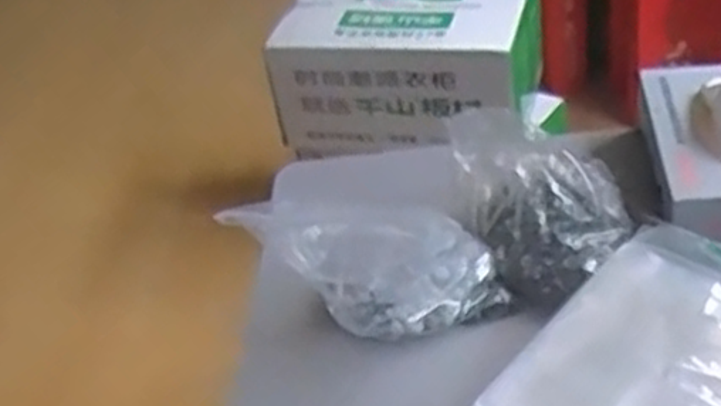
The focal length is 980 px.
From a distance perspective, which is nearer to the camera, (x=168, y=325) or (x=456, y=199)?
(x=456, y=199)

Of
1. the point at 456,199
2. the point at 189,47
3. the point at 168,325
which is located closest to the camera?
the point at 456,199

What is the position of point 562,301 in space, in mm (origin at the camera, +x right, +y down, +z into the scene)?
(170, 83, 816)

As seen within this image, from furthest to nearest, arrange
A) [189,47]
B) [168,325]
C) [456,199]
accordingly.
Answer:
[189,47] > [168,325] > [456,199]

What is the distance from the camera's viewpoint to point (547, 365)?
2.495 feet

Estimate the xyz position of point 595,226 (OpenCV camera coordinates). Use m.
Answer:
(0.202, 0.020, 0.833)

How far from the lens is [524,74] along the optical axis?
1449mm

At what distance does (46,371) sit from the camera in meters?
1.569

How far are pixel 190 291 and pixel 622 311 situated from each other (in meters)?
0.951

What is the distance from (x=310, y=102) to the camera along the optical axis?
1513 millimetres

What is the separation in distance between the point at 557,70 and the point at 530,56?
0.395 meters

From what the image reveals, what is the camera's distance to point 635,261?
79.4 cm

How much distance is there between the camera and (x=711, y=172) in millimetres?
863

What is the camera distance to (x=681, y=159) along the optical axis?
2.897 feet

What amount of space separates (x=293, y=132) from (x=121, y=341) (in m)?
0.420

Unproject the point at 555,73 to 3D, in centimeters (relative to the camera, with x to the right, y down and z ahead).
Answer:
(36.8, -24.5, 182.4)

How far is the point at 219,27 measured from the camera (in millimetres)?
1952

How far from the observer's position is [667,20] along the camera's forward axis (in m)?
1.648

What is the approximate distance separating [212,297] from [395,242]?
79.0 centimetres

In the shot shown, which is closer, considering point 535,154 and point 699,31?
point 535,154

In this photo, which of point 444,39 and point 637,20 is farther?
point 637,20

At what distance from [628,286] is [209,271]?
936 mm

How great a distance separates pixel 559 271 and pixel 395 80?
0.672 meters
